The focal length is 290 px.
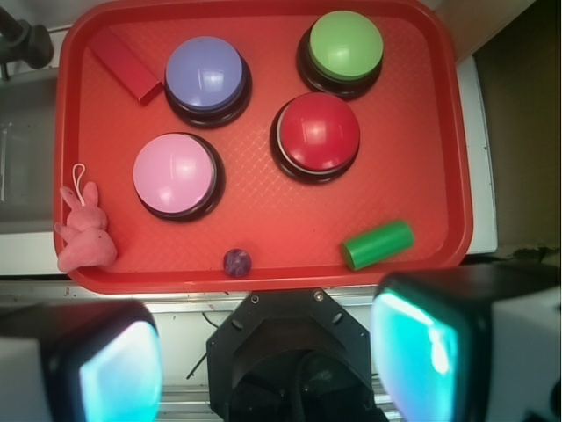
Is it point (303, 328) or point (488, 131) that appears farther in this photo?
point (488, 131)

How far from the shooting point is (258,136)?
0.29m

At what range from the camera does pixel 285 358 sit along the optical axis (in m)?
0.19

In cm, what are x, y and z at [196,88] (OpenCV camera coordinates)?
(-6.5, -11.6, 26.1)

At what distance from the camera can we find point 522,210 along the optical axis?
10.77 inches

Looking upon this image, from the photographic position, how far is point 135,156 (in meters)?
0.28

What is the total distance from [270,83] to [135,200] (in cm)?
17.9

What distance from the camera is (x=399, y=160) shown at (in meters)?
0.29

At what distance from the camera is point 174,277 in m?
0.27

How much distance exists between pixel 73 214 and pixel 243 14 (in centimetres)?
26.2

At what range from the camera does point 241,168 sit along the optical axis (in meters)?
0.29

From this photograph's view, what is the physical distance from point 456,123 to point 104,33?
14.86 inches

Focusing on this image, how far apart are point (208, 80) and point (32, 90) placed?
20.9 centimetres

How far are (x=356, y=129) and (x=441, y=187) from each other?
0.12 meters

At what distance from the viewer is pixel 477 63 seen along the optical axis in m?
0.31

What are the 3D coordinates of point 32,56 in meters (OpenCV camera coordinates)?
(-0.254, -0.171, 0.283)

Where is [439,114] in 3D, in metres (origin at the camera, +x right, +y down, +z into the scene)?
(0.184, -0.107, 0.298)

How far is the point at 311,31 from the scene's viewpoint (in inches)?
10.57

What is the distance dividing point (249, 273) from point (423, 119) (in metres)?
0.24
